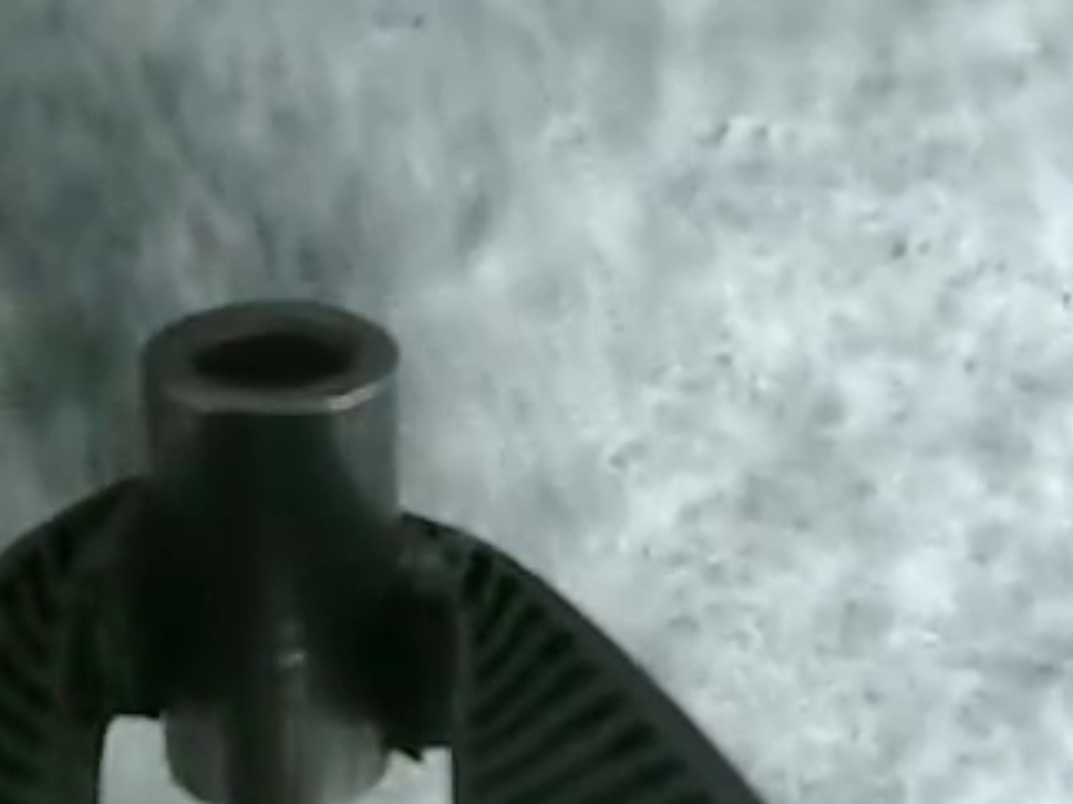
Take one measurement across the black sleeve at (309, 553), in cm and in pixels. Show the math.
Actual size ≈ 2.0 cm
Edge pixels: (144, 583), (399, 537)
Apparent size = √((399 - 144)² + (583 - 537)²) = 259 px
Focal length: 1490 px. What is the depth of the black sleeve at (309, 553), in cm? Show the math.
Depth = focal length × actual size / apparent size = 1490 × 2.0 / 259 = 11.5 cm
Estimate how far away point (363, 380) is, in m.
0.107
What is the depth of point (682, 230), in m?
0.133
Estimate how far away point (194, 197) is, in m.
0.138
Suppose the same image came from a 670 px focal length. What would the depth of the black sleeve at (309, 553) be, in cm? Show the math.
Depth = focal length × actual size / apparent size = 670 × 2.0 / 259 = 5.2 cm
